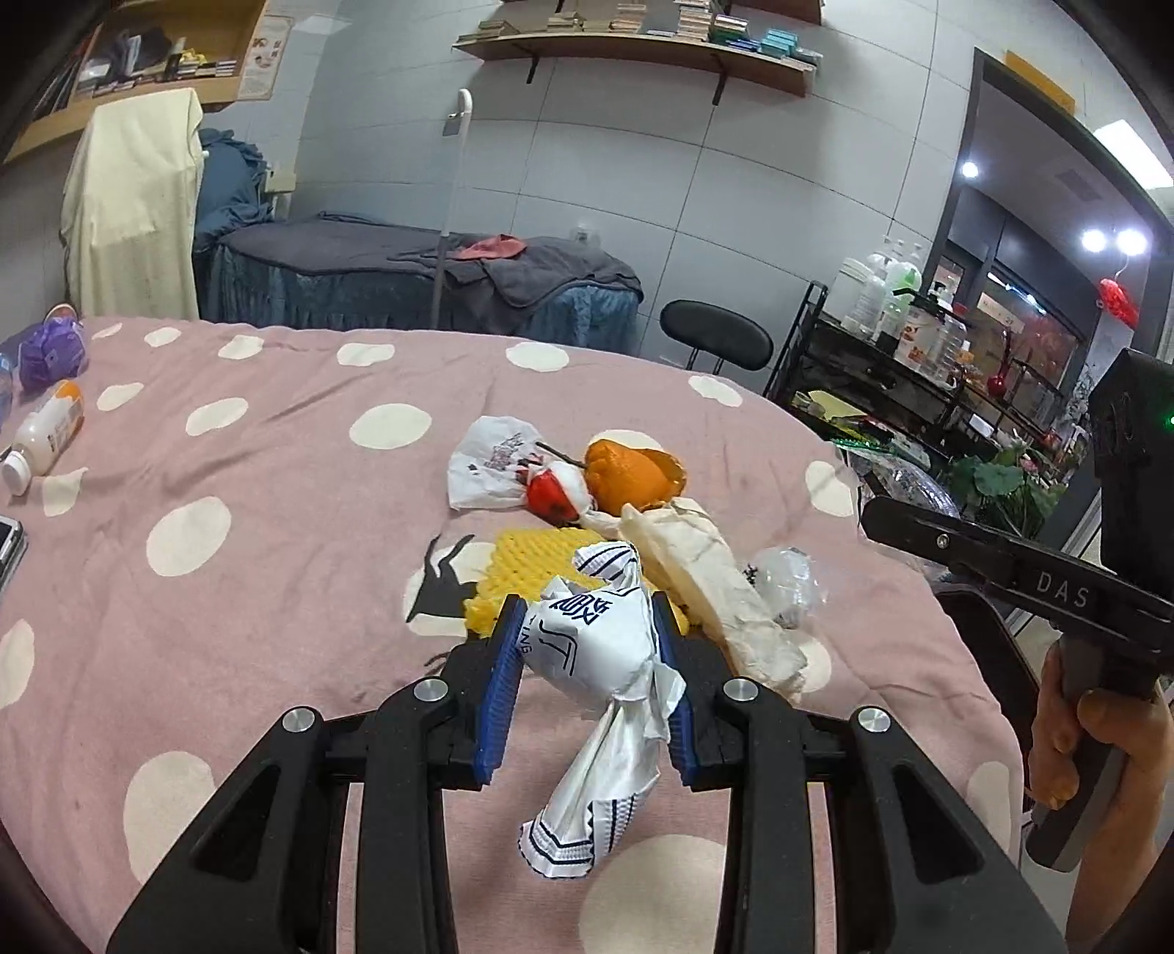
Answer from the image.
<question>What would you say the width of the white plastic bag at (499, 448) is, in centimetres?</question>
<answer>5.9 centimetres.</answer>
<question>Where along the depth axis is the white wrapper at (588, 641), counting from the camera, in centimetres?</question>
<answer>9.6 centimetres.</answer>
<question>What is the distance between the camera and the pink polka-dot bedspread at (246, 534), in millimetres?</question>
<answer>218 millimetres.</answer>
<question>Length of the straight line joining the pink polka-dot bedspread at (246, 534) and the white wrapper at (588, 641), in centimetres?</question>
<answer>24.3 centimetres.</answer>
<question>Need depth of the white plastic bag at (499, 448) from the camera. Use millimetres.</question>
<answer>287 millimetres.</answer>
